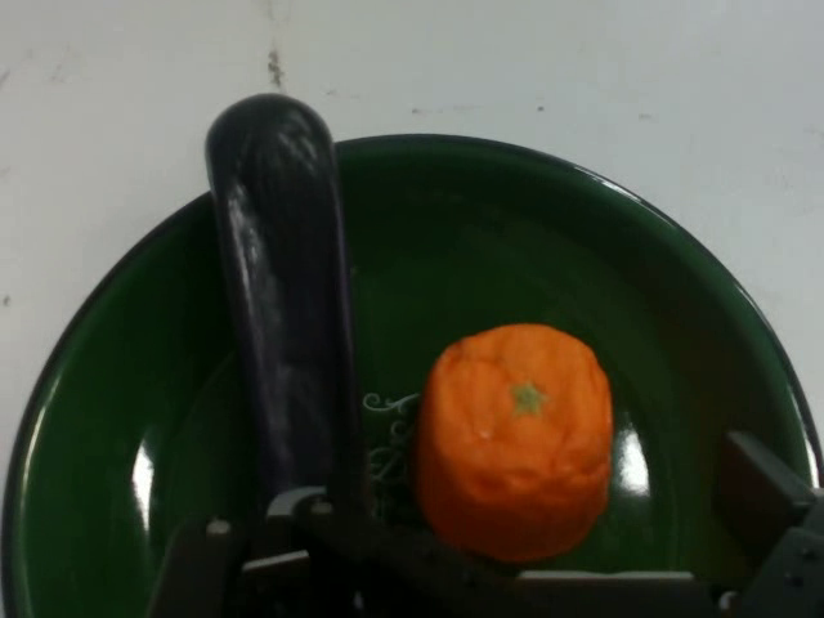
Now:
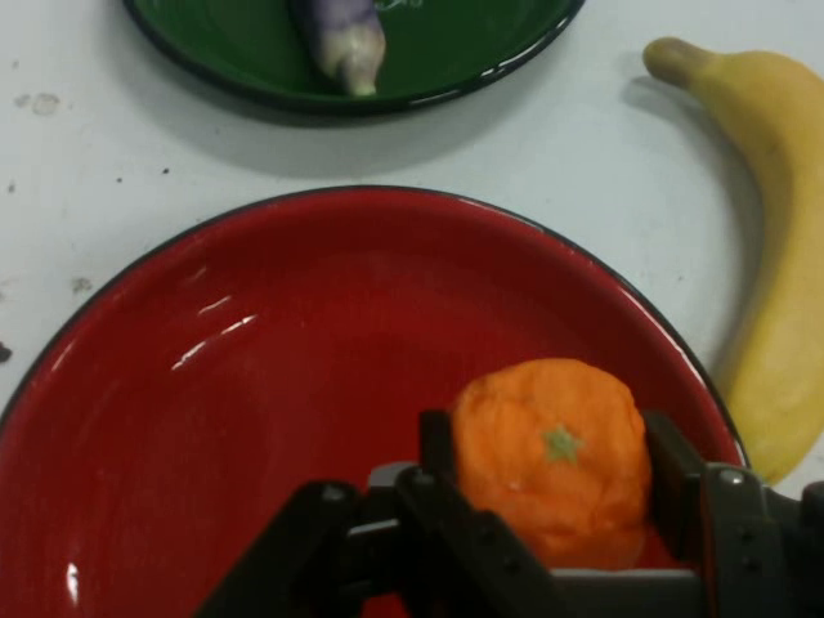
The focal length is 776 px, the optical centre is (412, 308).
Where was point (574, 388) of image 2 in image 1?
moved
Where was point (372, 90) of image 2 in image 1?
out of view
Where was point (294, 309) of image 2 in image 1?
out of view
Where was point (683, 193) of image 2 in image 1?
out of view
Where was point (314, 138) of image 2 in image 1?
out of view
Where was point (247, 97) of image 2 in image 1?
out of view
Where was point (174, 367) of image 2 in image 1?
out of view
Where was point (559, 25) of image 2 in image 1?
out of view
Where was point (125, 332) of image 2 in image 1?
out of view
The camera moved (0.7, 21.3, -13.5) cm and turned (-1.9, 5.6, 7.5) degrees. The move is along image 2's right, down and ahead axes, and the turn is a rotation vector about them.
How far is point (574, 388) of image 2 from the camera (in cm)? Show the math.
Match in image 1: it moved, so can't triangulate
Depth by eye ~ 17.3 cm
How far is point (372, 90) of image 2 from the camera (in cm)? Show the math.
Match in image 1: out of view, so can't triangulate
Depth by eye ~ 32.5 cm
